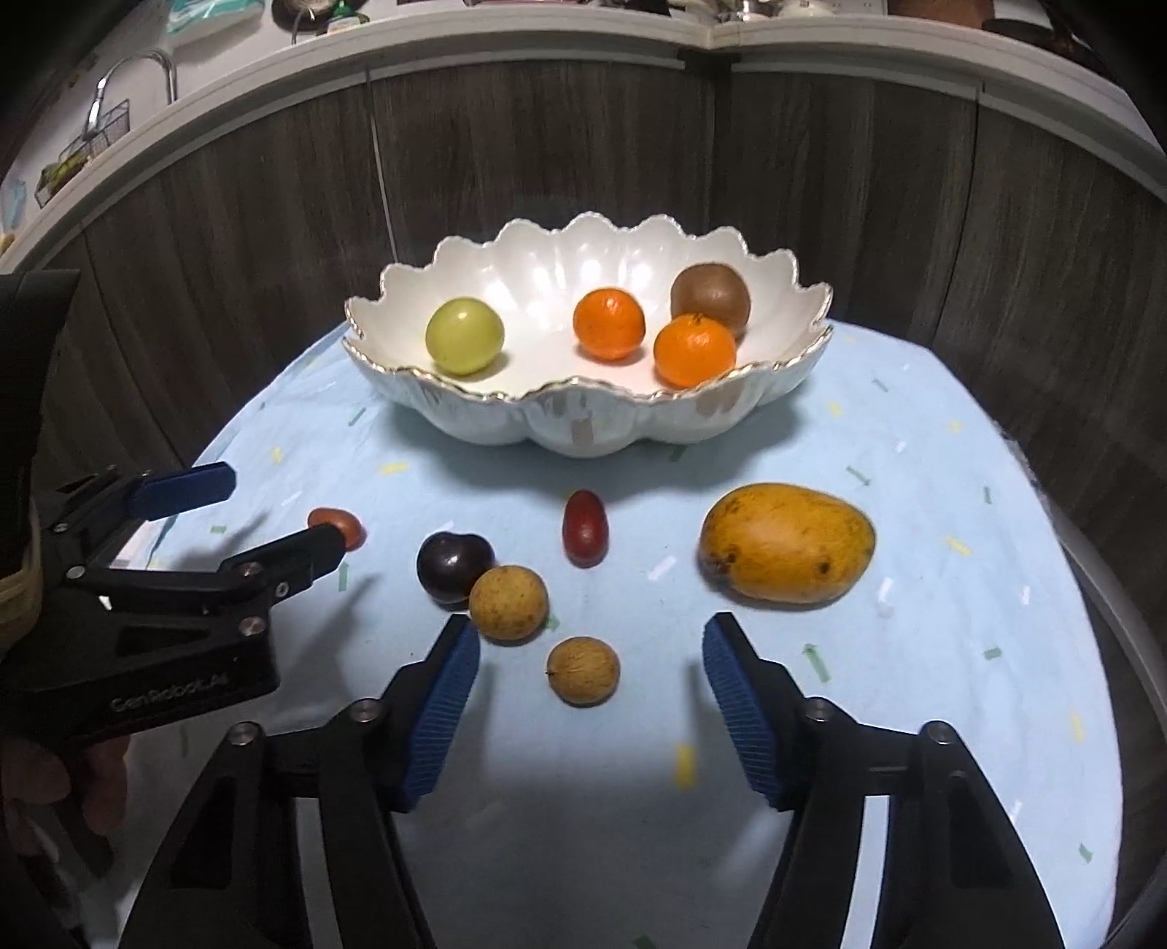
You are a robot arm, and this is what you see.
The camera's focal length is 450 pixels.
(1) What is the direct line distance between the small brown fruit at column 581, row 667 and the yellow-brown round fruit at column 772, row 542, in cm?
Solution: 7.5
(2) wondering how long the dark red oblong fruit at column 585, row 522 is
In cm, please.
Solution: 3.2
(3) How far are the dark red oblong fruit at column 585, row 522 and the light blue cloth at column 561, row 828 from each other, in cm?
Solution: 11.1
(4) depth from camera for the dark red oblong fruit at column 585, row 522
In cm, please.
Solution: 17.4
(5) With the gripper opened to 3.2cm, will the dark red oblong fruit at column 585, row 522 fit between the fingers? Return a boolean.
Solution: True
